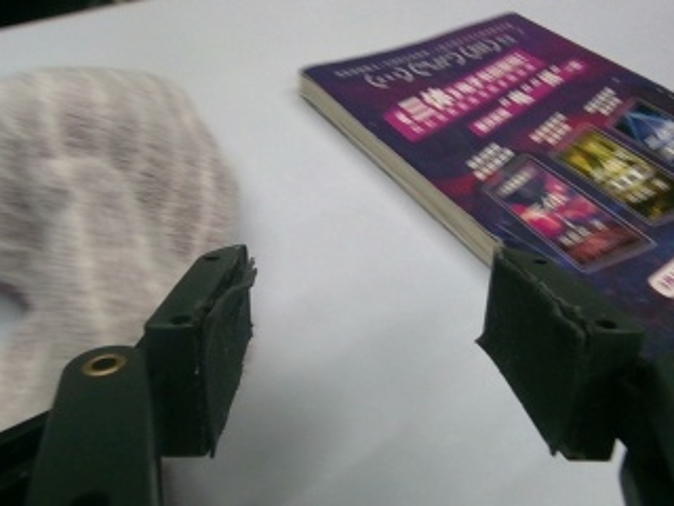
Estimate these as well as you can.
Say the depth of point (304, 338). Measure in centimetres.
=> 17.4 centimetres
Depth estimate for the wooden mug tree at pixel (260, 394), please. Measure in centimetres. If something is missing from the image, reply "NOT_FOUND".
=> NOT_FOUND
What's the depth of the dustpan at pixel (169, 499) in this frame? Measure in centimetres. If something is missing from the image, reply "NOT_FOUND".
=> NOT_FOUND
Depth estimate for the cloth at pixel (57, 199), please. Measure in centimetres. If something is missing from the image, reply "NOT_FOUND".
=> 13.8 centimetres
